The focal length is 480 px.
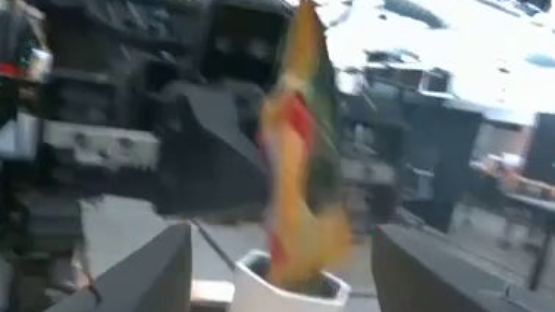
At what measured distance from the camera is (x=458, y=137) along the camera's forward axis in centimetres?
483.1

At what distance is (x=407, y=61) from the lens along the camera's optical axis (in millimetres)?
5026

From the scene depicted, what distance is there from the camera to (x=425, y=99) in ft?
16.298

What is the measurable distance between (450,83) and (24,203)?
4.874 m

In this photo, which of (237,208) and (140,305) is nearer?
(140,305)

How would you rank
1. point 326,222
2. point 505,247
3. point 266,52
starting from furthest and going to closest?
point 505,247
point 266,52
point 326,222

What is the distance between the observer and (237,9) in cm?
23.5

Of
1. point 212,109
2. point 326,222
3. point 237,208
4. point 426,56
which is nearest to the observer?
point 326,222

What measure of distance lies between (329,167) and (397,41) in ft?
17.021

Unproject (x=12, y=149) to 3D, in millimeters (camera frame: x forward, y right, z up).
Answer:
(801, -466, 12)

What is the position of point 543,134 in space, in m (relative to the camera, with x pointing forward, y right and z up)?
(3.207, 1.722, 0.136)

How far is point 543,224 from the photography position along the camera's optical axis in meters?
3.146

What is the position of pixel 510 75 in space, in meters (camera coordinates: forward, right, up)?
(4.675, 2.196, 0.757)

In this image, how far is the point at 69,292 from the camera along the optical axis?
58.4 cm

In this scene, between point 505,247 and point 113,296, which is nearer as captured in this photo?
point 113,296

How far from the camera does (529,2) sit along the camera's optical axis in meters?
4.597

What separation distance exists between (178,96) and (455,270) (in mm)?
149

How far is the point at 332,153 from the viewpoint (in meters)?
0.133

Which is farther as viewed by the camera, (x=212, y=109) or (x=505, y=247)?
(x=505, y=247)

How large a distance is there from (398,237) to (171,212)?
0.132 m

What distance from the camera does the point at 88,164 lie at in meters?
0.216

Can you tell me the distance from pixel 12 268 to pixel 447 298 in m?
0.592

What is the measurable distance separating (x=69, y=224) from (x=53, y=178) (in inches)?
14.59
